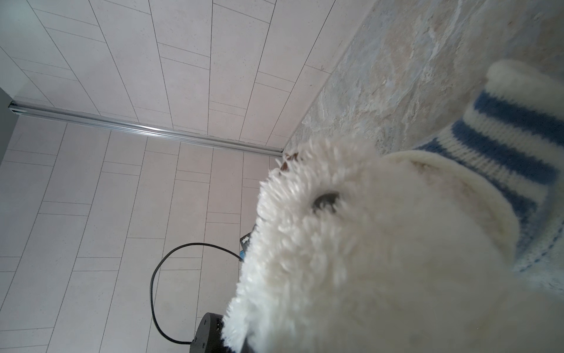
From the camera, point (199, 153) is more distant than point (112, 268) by twenty centimetres.
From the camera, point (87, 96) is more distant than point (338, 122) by sixteen centimetres.
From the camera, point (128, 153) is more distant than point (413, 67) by forty-four centimetres.
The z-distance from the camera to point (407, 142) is thirty-one centimetres.
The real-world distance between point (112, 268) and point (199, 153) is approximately forty-seven centimetres.
